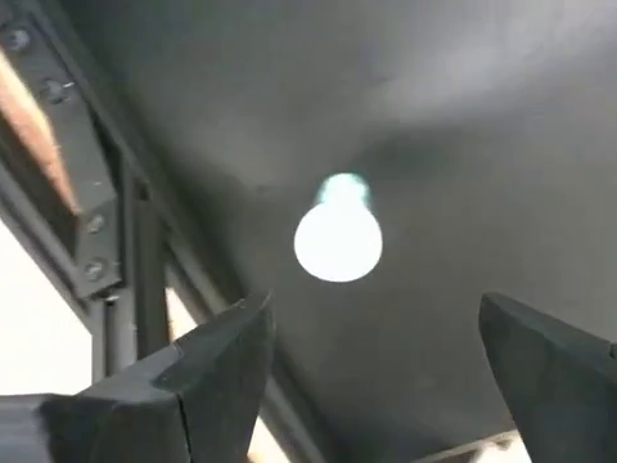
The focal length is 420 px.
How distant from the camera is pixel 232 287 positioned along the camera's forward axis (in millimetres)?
232

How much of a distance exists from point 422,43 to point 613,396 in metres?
0.163

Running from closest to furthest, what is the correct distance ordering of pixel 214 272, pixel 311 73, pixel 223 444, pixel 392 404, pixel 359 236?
pixel 223 444 → pixel 359 236 → pixel 311 73 → pixel 214 272 → pixel 392 404

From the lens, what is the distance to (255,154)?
20.7 centimetres

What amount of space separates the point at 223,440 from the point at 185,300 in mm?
158

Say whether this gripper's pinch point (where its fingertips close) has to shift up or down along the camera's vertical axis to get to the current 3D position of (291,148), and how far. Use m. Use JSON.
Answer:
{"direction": "up", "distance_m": 0.060}

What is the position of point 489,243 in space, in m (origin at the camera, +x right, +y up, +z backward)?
(0.096, -0.006, -0.213)

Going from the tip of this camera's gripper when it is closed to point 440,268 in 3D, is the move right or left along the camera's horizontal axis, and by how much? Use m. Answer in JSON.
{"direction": "right", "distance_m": 0.053}

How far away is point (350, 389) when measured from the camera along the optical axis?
0.259 metres

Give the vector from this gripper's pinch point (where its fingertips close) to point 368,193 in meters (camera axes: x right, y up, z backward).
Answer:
(0.011, 0.039, -0.099)

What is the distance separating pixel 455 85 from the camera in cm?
18.6

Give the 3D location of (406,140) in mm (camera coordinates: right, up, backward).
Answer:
(47, 44, -197)

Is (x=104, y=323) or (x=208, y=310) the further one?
(x=208, y=310)

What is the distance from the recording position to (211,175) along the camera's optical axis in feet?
0.699

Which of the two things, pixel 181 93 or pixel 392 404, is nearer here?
pixel 181 93

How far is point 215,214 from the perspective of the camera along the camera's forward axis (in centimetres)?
22.1

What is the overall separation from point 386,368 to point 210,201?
143 mm

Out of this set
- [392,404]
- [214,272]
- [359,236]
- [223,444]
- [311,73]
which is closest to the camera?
[223,444]

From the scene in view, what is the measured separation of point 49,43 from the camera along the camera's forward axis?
0.589ft

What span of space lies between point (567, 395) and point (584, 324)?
198mm

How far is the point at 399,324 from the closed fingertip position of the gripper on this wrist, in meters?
0.138

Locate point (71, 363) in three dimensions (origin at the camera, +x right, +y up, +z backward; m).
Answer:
(-0.147, -0.082, -0.268)

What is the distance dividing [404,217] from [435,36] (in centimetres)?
8.6

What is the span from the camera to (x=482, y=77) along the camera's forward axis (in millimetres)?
183

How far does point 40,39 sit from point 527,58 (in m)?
0.207

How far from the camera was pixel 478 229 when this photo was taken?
21.1cm
